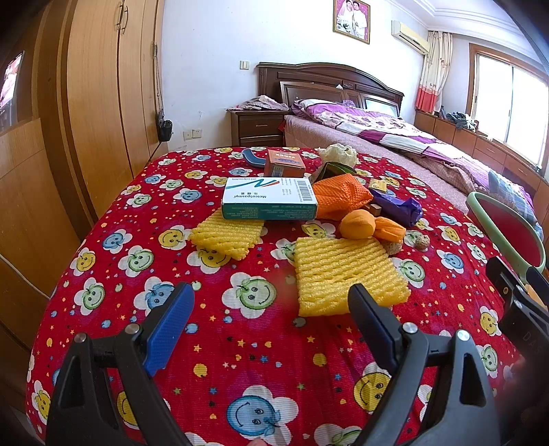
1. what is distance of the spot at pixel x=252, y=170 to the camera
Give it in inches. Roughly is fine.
I'd estimate 13 inches.
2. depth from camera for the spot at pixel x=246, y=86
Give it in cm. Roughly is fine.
The spot at pixel x=246, y=86 sits about 166 centimeters away.
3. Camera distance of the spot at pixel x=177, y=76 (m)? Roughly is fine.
Looks like 1.37 meters.
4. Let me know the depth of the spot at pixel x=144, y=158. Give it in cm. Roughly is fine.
93 centimeters, roughly.
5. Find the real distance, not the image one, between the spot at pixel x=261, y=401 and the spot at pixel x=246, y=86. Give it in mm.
It comes to 2124 millimeters.
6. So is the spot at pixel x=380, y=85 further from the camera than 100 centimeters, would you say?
Yep.
